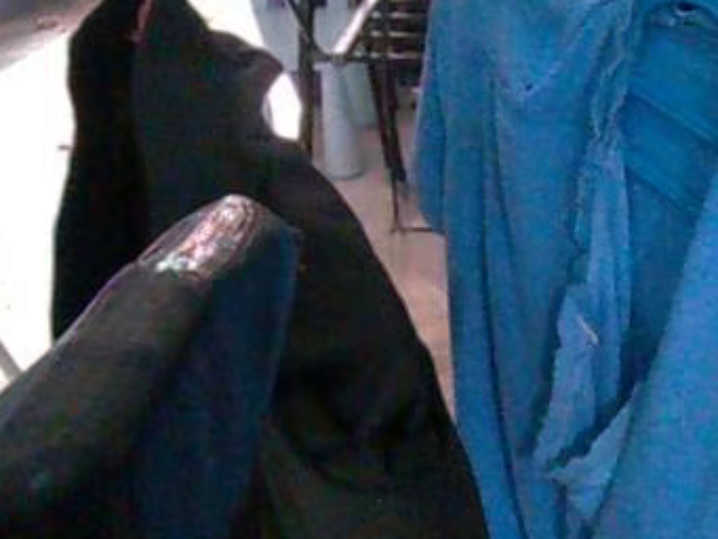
the spot at (74, 188) z-depth = 438 mm
closer to viewer the spot at (133, 300) vs the spot at (436, 190) = The spot at (133, 300)
the spot at (148, 64) distance to camera = 371 mm
farther object (the spot at (554, 415) | the spot at (613, 74)) = The spot at (554, 415)
